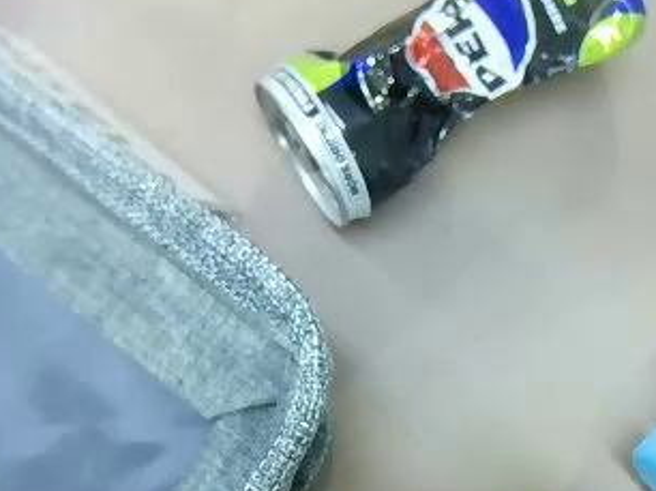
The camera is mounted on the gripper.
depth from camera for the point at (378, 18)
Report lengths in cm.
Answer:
28.7 cm
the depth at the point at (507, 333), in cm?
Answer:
25.9 cm
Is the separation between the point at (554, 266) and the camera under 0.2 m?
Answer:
no
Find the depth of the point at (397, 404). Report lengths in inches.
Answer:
10.0 in
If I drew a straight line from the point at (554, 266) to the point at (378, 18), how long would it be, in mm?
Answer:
115 mm
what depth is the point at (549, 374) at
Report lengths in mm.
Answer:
256 mm
